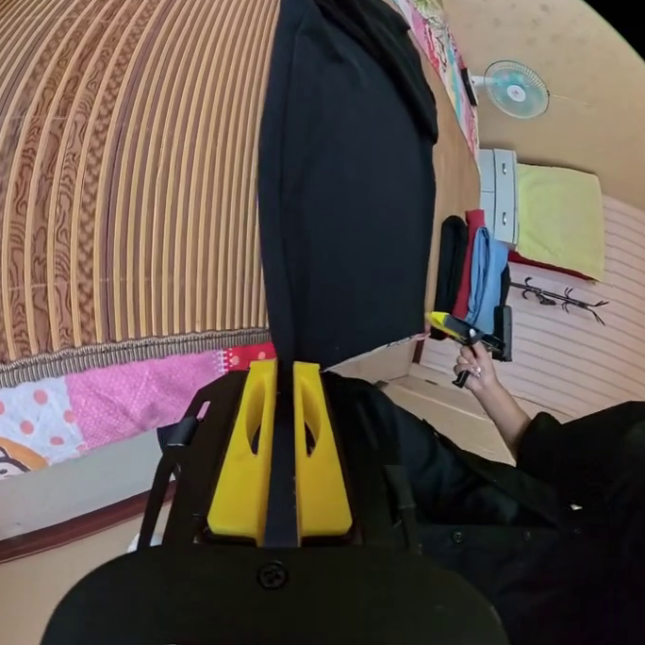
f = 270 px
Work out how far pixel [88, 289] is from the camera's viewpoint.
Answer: 9.3 centimeters.
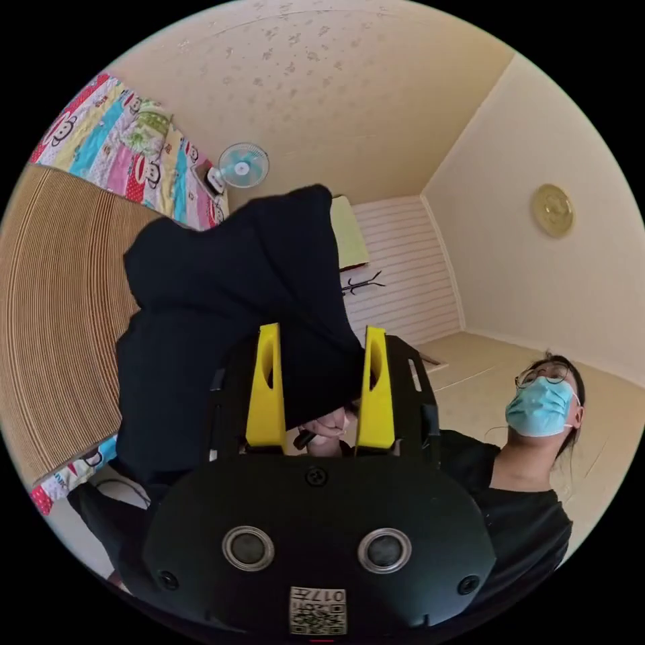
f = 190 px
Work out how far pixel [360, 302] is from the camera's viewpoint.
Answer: 210.9 centimeters.
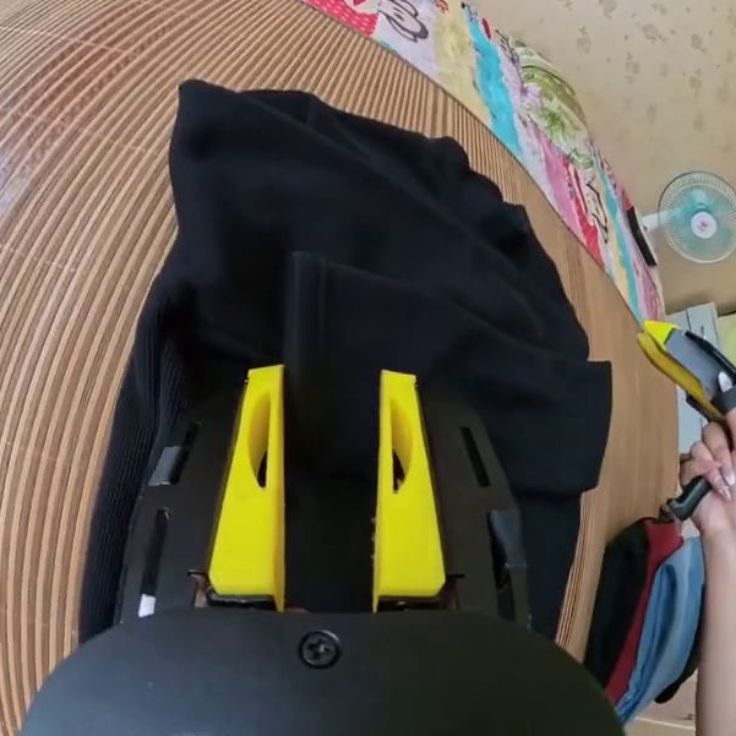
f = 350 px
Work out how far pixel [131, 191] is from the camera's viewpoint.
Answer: 12.0 centimeters.
